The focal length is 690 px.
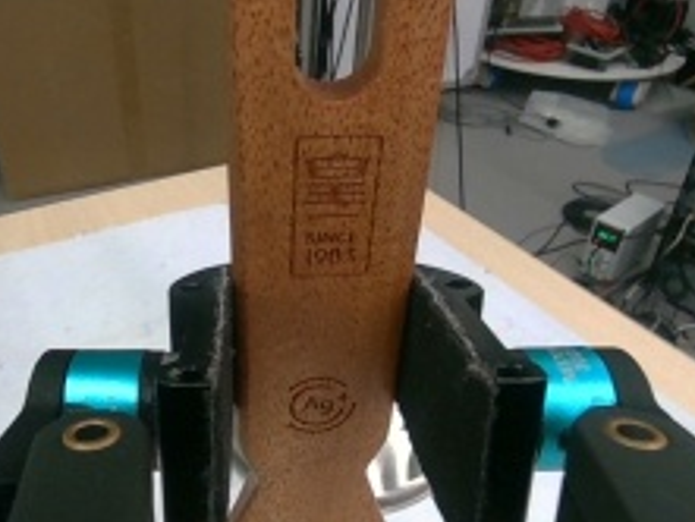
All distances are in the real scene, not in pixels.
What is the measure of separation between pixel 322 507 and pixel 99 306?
0.404 meters

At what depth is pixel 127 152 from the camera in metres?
1.918

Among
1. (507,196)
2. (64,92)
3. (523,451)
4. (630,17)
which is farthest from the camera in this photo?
(630,17)

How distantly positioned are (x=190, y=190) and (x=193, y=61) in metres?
1.371

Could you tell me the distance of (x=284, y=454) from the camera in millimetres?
98

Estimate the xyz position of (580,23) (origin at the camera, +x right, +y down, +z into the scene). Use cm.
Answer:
(85.8, -88.8, 275.8)

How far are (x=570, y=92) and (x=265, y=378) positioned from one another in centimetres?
292.8

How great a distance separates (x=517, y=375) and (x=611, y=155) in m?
2.506

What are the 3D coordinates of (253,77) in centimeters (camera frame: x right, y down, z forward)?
(-1.1, -2.2, 8.1)

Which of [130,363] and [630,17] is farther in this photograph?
[630,17]

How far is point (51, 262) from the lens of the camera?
0.508 metres

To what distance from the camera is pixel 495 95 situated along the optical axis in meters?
2.814

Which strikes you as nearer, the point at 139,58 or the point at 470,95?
the point at 139,58

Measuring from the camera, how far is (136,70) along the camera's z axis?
181.8cm

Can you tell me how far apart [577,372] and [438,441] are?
0.019 metres

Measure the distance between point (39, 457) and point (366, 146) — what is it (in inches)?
2.03

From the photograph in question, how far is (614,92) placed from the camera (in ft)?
9.085

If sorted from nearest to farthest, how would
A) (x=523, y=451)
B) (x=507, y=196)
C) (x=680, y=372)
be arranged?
(x=523, y=451) < (x=680, y=372) < (x=507, y=196)

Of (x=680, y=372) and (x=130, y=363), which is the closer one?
(x=130, y=363)

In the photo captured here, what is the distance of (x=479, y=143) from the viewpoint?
7.944 feet

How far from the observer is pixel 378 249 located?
0.091 meters

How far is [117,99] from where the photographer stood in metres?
1.828

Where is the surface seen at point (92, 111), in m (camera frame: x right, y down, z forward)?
(-0.693, -0.409, 1.806)
